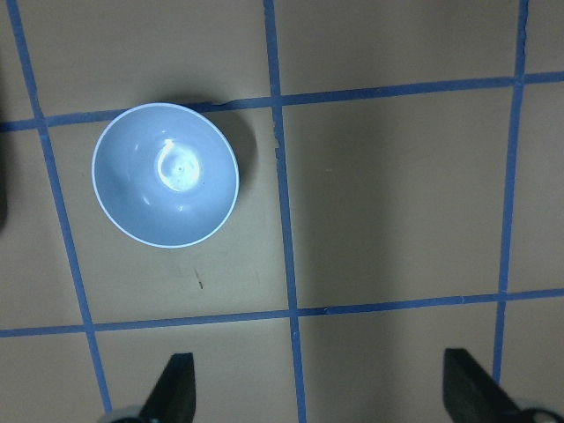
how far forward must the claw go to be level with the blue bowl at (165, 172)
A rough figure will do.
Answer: 28 centimeters
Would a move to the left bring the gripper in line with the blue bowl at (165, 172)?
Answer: Yes
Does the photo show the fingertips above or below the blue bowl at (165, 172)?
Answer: Below
